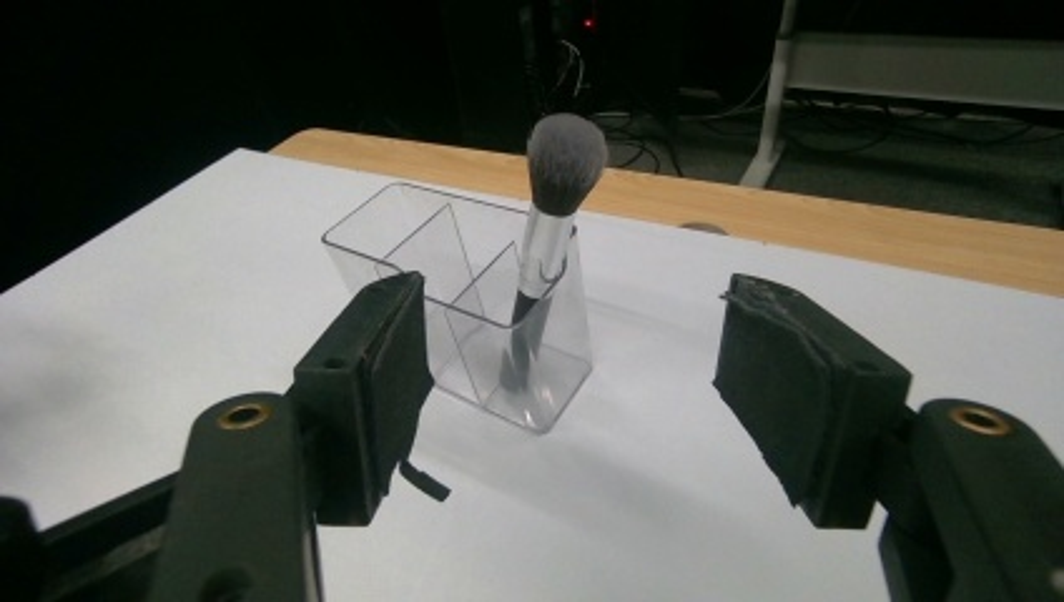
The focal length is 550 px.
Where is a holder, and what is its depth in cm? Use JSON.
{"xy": [508, 364], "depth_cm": 25.8}
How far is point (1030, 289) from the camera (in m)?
0.344
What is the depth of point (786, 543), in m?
0.237
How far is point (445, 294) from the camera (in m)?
0.322
